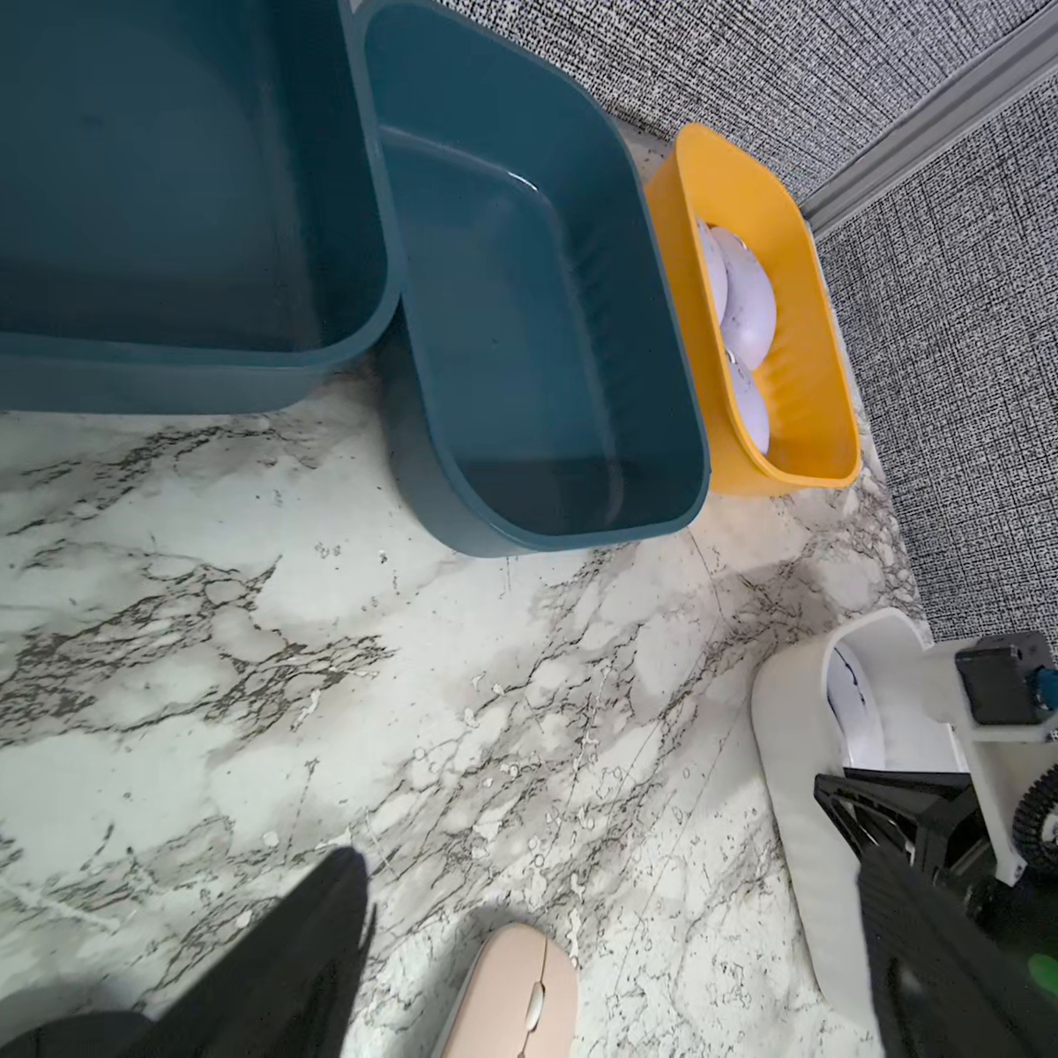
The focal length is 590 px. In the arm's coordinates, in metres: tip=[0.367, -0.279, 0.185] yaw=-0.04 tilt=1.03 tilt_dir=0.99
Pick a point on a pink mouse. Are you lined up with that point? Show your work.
Pink mouse: pixel (516, 994)
Where the gripper would land if it went straight down: (297, 819)
Offset right in the picture ≈ 0.087 m
Offset up in the picture ≈ -0.063 m
Picture right, in the arm's axes = (cos(yaw), sin(yaw)) = (cos(-0.04), sin(-0.04)) = (0.999, -0.040)
Picture up, in the arm's axes = (-sin(yaw), cos(yaw)) = (0.040, 0.999)
Move = offset right × picture right + offset up × picture up = 0.087 × (0.999, -0.040) + (-0.063) × (0.040, 0.999) = (0.084, -0.066) m
New position = tip + move = (0.367, -0.279) + (0.084, -0.066) = (0.451, -0.345) m
Length of the move = √(0.084² + (-0.066)²) = 0.107 m
Lined up (within 0.02 m)? 0.107 ≥ 0.02, so no
